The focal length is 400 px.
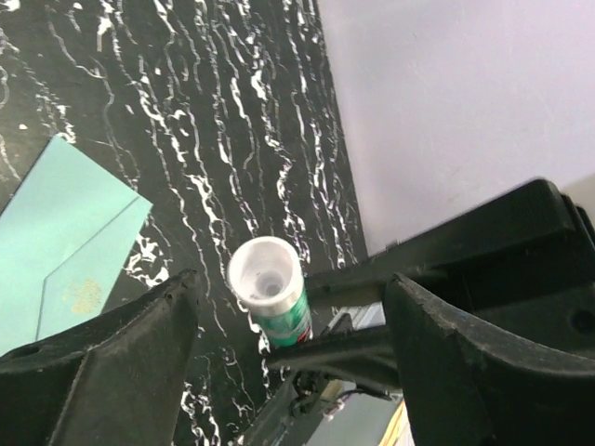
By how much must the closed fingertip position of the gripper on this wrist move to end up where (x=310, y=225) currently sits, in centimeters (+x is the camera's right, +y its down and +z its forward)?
(2.3, -1.5, 52.4)

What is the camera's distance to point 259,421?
0.55m

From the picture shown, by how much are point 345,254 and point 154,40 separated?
0.50 meters

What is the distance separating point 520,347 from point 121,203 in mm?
374

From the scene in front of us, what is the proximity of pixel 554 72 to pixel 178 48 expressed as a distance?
56.2cm

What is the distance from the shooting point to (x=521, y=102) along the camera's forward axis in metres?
0.66

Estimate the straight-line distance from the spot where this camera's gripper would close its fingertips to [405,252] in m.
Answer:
0.05

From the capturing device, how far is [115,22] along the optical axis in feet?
1.27

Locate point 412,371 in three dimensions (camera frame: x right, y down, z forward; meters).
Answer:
(0.033, 0.042, 0.114)

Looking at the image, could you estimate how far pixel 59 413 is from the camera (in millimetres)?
61

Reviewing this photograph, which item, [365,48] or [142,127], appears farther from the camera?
[365,48]

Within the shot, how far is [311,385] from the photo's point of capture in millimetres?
643

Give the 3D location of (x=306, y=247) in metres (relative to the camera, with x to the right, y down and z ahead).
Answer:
(0.015, 0.040, 0.659)

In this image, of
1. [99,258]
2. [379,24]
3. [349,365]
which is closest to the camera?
[349,365]

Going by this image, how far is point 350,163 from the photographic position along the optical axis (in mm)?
815

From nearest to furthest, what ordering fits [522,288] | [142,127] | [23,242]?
[522,288]
[23,242]
[142,127]

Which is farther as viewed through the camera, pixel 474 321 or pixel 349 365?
pixel 349 365

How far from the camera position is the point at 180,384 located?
126 mm

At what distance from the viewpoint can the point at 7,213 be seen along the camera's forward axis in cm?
30.3

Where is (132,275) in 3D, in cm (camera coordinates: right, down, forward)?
(-16.1, 5.1, 39.2)

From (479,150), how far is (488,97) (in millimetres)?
91

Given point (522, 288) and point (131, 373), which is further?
point (522, 288)

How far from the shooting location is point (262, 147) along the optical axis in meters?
0.57

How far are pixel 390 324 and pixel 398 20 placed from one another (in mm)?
698

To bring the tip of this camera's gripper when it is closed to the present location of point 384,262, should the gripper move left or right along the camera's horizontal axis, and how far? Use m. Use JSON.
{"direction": "right", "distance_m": 0.038}

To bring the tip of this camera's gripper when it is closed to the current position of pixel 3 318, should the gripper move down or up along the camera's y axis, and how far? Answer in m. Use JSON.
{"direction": "down", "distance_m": 0.052}

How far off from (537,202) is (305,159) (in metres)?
0.54
